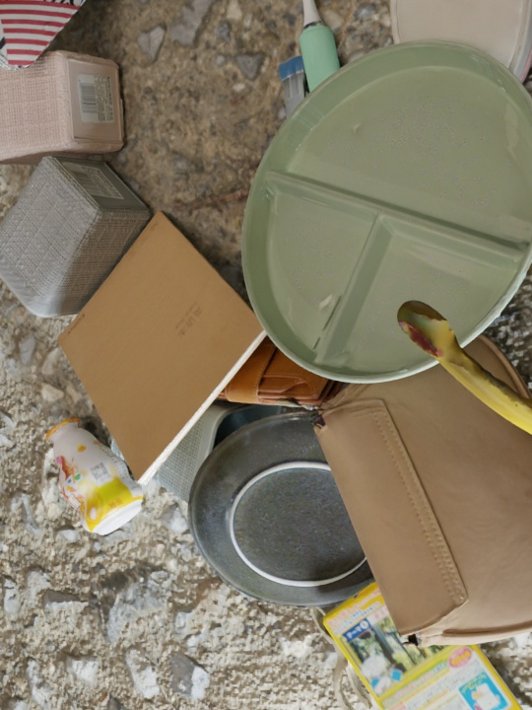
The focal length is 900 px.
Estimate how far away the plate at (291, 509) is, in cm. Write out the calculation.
Edge pixels: (252, 421), (323, 607)
Actual size ≈ 15.2 cm
Size in the image = sqrt((323 - 252)^2 + (607 - 421)^2) = 199 px
Depth = focal length * actual size / size in the image = 900 * 15.2 / 199 = 68.7 cm
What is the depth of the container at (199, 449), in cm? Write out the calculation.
Edge pixels: (176, 497), (276, 405)
Actual size ≈ 11.4 cm
Size in the image = sqrt((276 - 176)^2 + (497 - 405)^2) = 136 px
Depth = focal length * actual size / size in the image = 900 * 11.4 / 136 = 75.4 cm
